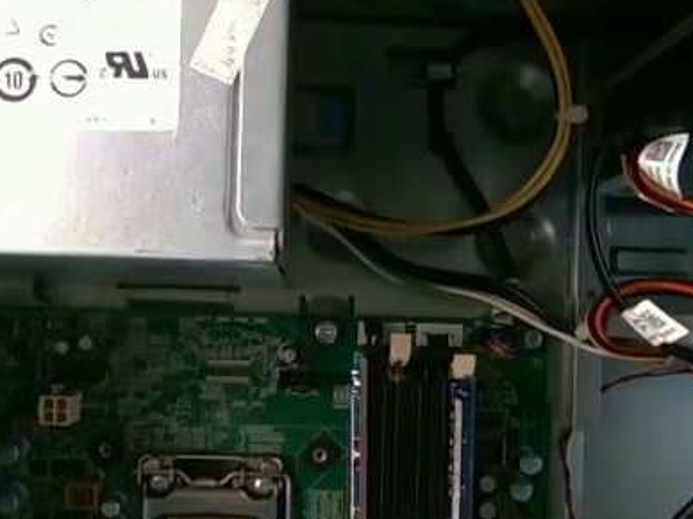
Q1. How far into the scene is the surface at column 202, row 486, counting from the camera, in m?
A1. 0.237 metres

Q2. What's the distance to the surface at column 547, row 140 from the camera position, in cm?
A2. 26.8 centimetres

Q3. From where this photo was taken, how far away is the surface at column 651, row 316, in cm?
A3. 18.2 centimetres

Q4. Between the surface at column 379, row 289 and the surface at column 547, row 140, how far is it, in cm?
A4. 8.4 centimetres

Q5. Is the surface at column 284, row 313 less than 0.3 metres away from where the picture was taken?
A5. yes

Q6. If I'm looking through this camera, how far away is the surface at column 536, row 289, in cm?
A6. 26.2 centimetres

